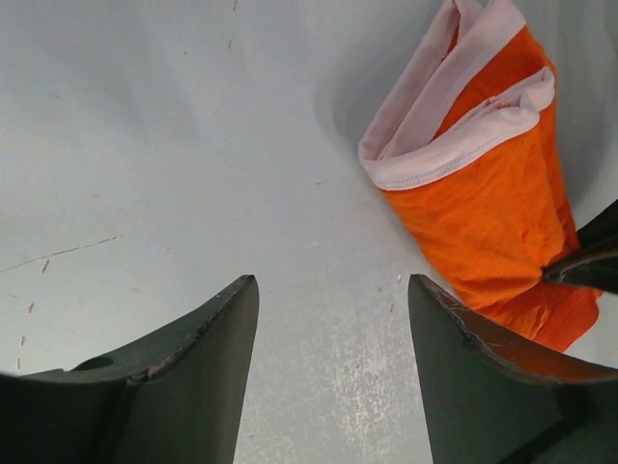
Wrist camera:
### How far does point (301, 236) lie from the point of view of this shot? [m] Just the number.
0.210

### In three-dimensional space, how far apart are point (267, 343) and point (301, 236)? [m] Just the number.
0.062

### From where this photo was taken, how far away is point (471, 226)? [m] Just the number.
0.213

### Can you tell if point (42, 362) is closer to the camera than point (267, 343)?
Yep.

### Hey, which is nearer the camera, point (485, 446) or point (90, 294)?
point (485, 446)

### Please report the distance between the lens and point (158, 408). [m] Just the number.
0.068

